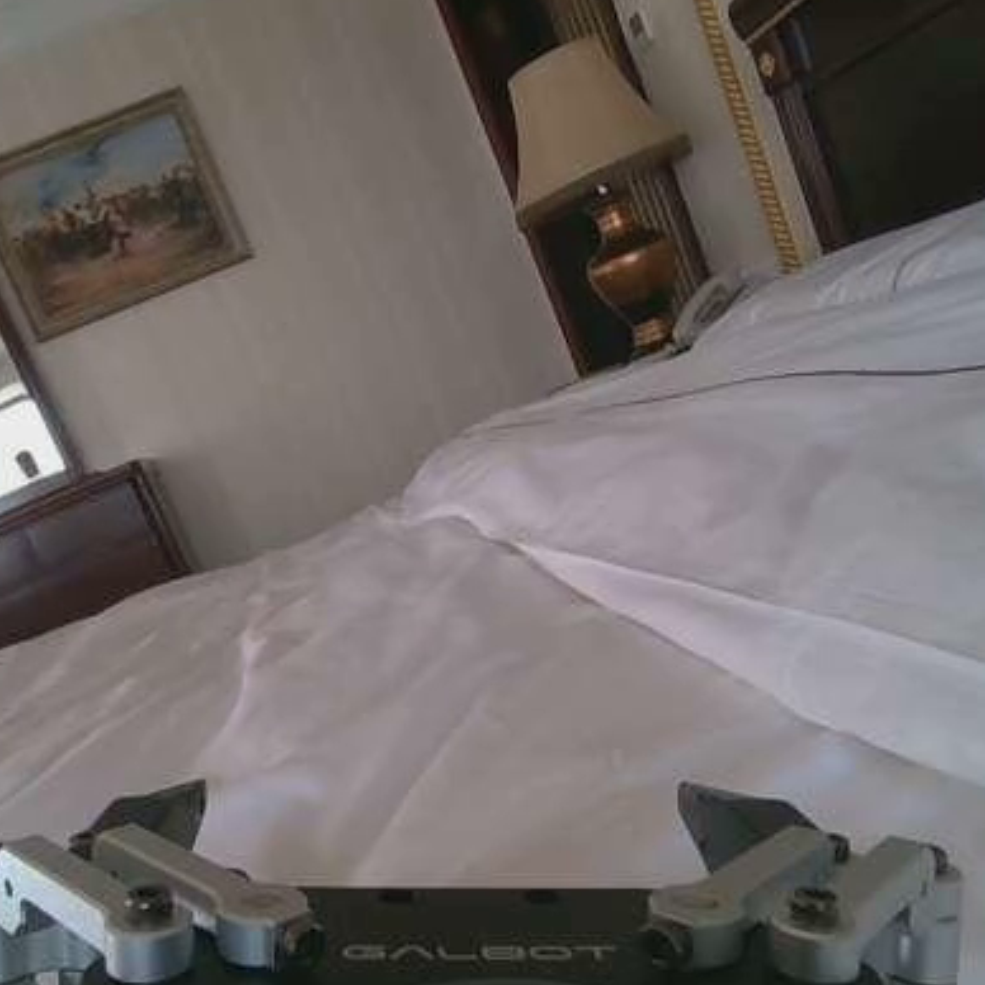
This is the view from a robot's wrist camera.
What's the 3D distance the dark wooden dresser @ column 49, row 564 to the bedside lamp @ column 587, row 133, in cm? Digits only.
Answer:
191.1
